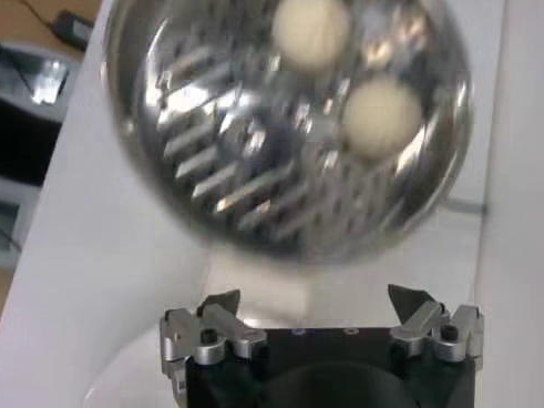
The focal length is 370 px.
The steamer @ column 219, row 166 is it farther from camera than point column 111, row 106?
Yes
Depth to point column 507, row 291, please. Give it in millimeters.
446 millimeters
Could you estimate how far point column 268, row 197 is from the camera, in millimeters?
343 millimeters
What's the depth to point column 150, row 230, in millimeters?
469 millimeters
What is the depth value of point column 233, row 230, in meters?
0.335 meters
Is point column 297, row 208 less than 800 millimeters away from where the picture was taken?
Yes
